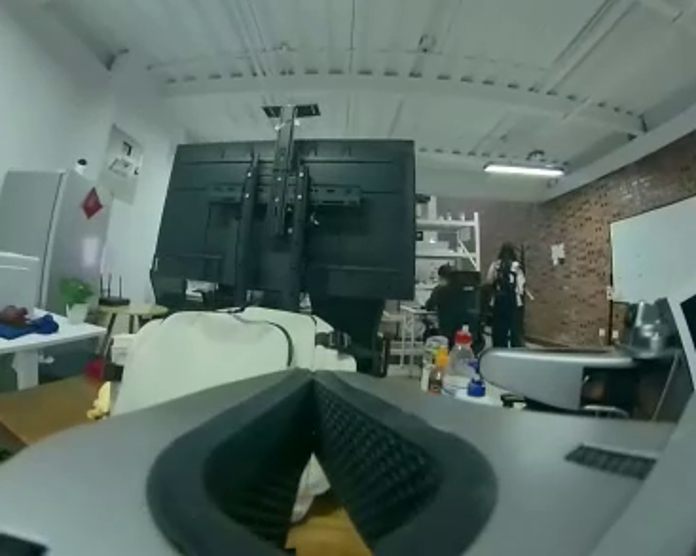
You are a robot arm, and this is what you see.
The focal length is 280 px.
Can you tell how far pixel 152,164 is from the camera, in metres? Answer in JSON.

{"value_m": 2.43}

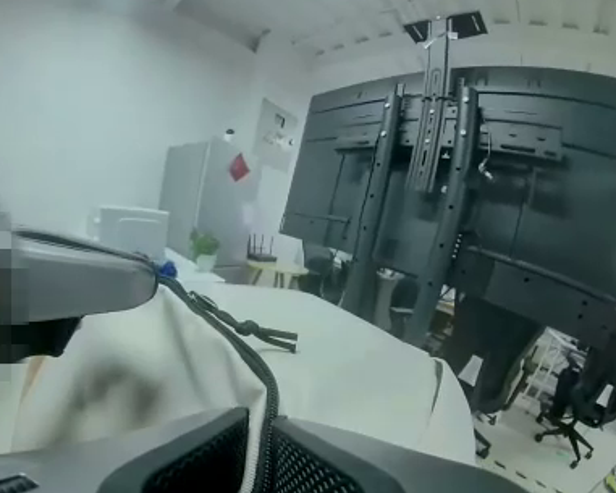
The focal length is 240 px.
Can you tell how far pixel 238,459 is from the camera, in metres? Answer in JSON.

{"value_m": 0.08}

